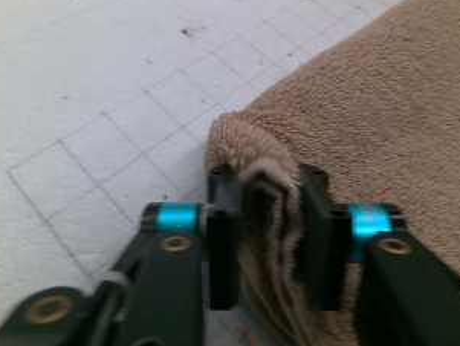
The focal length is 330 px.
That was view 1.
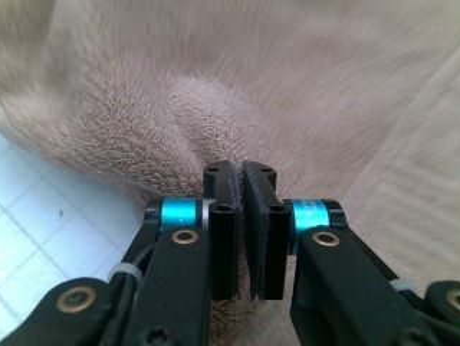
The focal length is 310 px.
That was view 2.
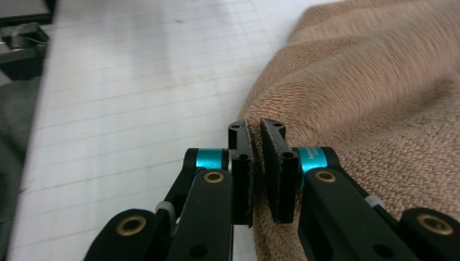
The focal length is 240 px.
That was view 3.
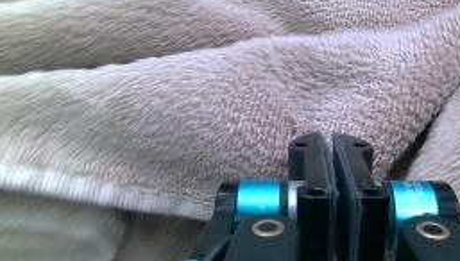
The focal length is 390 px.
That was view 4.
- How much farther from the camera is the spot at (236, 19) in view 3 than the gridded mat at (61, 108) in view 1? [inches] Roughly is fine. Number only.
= 6
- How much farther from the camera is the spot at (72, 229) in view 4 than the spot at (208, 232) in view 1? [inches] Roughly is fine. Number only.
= 2
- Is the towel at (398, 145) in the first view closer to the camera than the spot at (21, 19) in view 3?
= yep
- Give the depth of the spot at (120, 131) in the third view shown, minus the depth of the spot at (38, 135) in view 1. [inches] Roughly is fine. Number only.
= 3
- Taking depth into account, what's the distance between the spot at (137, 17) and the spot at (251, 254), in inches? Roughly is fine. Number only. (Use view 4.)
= 5
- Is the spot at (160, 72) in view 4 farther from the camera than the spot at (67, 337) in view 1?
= yep
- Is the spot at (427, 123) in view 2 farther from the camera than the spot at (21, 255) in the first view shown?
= yep
